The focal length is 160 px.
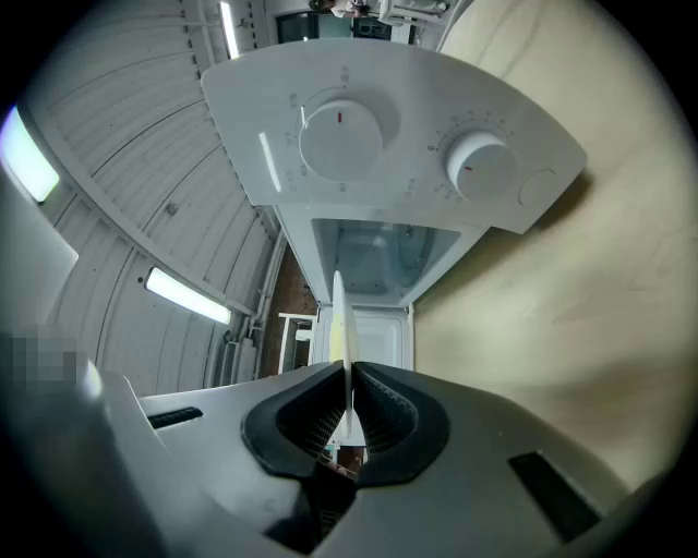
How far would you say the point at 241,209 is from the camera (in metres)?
2.330

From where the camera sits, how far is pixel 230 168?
75.13 inches

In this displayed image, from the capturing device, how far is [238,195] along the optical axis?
86.73 inches

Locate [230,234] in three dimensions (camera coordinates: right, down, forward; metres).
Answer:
(-1.840, -0.623, 2.172)

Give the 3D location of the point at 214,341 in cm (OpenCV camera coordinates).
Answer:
(-184.2, 89.8, 176.9)

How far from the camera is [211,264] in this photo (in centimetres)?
184.0

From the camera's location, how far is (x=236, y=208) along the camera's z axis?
220.5 cm

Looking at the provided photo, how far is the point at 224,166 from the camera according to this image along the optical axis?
5.828ft

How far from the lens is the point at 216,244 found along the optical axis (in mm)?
1917

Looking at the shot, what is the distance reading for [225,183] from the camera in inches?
74.02
